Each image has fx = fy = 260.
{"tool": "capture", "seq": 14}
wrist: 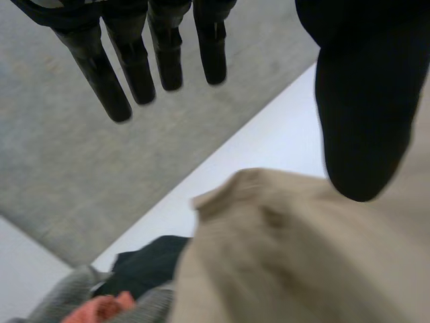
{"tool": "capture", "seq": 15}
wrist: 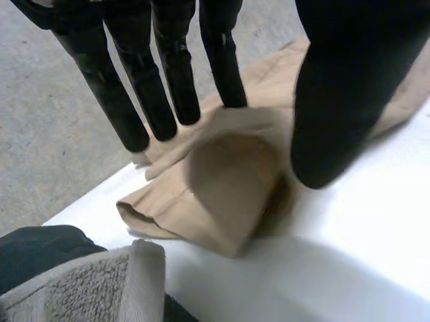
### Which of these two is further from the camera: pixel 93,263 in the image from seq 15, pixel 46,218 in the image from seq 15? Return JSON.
{"answer": "pixel 46,218 in the image from seq 15"}

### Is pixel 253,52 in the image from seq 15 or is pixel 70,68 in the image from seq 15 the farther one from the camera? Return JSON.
{"answer": "pixel 253,52 in the image from seq 15"}

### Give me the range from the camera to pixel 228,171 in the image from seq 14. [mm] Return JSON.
{"answer_mm": 614}

